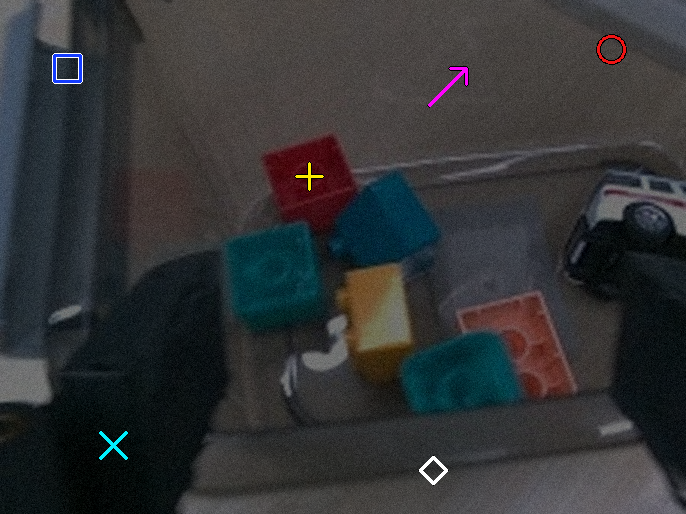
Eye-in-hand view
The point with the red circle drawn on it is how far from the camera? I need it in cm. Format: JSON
{"result_cm": 31.8}
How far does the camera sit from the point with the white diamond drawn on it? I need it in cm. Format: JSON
{"result_cm": 11.5}
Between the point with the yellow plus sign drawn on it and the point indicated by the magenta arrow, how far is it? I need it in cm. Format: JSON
{"result_cm": 10.7}
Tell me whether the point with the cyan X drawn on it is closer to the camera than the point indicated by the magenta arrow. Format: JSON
{"result": true}
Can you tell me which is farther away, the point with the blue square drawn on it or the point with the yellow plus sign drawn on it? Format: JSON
{"result": "point with the yellow plus sign drawn on it"}
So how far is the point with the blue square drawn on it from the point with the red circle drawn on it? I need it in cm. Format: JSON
{"result_cm": 25.9}
